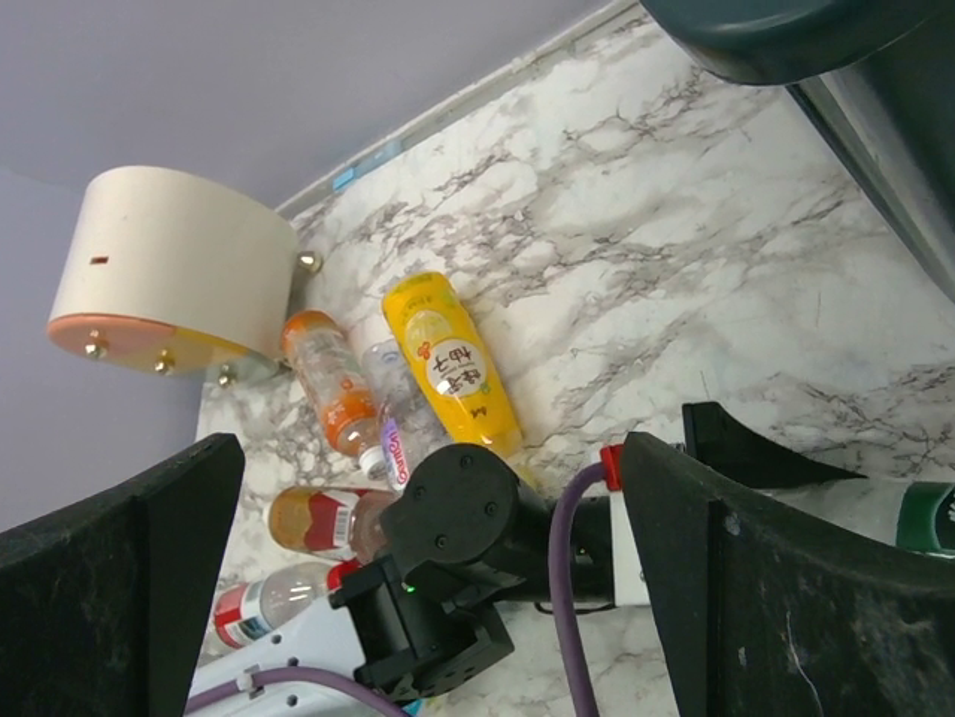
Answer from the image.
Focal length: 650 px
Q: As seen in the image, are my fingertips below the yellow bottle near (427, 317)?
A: Yes
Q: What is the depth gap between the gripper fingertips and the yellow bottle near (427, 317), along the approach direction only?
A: Approximately 11.7 inches
